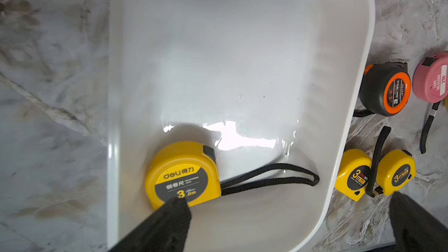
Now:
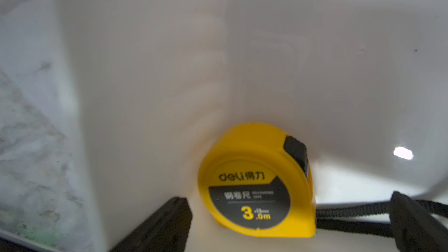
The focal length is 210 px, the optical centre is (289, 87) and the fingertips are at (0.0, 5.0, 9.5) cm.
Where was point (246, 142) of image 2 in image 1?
[181, 154]
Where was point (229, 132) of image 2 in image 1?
[166, 150]
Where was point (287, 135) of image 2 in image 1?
[203, 145]
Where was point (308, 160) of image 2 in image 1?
[215, 156]
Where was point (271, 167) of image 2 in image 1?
[197, 163]
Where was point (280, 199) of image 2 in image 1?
[202, 180]
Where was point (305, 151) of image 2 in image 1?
[213, 152]
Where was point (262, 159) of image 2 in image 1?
[191, 160]
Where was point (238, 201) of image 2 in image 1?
[175, 188]
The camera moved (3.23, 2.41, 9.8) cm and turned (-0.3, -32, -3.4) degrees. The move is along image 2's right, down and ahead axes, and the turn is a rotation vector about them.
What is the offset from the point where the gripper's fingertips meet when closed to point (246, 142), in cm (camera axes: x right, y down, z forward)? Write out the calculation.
Match in image 1: (181, 154)
Lens distortion: small
Without the rotation = (181, 154) rotated by (0.3, 32, 3.4) degrees = (303, 143)
Parallax in x = 303 - 246 = 57 px
Pixels from centre = 303 - 289 = 14 px
Depth = (focal length * move right - pixels from centre * move ahead) / parallax = (210 * 3.23 - 14 * 9.8) / 57 = (678.3 - 137.2) / 57 = 541.1 / 57 = 9.5 cm
Right of the camera: about -2.0 cm
Down from the camera: about 2.3 cm
Offset = (right, down, depth) - fingertips = (-2.0, 2.3, 9.5) - (0.0, 5.0, 9.5) = (-2.0, -2.7, 0.0) cm
Between the fingers? no
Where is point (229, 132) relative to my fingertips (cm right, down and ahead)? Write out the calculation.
Match in image 1: (166, 150)
Lens distortion: small
Without the rotation = (166, 150) rotated by (0.3, 32, 3.4) degrees = (292, 137)
Parallax in x = 292 - 229 = 63 px
Pixels from centre = 292 - 289 = 3 px
Depth = (focal length * move right - pixels from centre * move ahead) / parallax = (210 * 3.23 - 3 * 9.8) / 63 = (678.3 - 29.4) / 63 = 648.9 / 63 = 10.3 cm
Right of the camera = (x - centre x) * depth / focal length = (229 - 289) * 10.3 / 210 = -2.9 cm
Down from the camera = (y - centre y) * depth / focal length = (132 - 87) * 10.3 / 210 = 2.2 cm
Offset = (right, down, depth) - fingertips = (-2.9, 2.2, 10.3) - (0.0, 5.0, 9.5) = (-2.9, -2.8, 0.8) cm
Between the fingers? no
